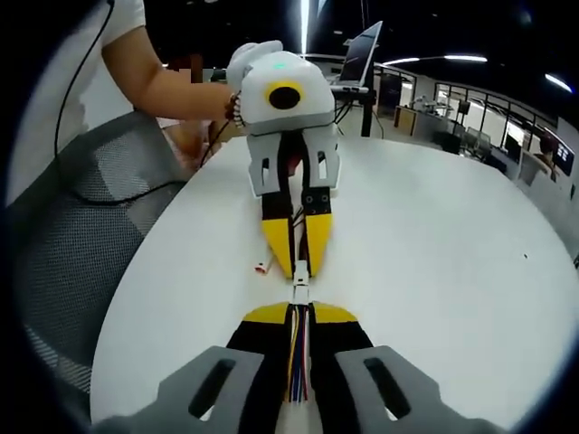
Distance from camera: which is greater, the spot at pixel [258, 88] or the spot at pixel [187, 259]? spot at pixel [187, 259]
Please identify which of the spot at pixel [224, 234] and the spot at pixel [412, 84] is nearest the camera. spot at pixel [224, 234]
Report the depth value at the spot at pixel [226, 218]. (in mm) 217
